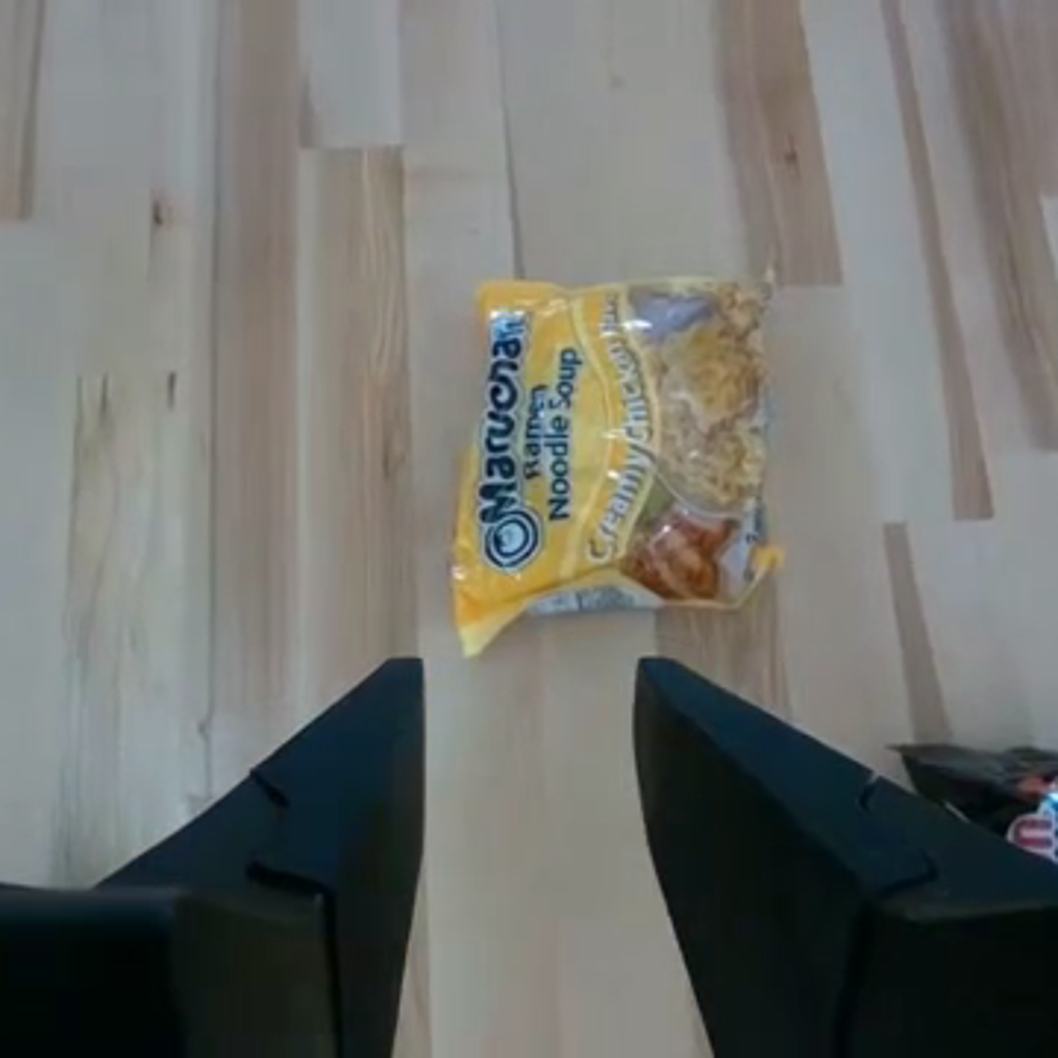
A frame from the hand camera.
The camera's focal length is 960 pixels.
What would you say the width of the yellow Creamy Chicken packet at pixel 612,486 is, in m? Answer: 0.101
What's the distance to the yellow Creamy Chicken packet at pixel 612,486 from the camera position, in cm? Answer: 31.9
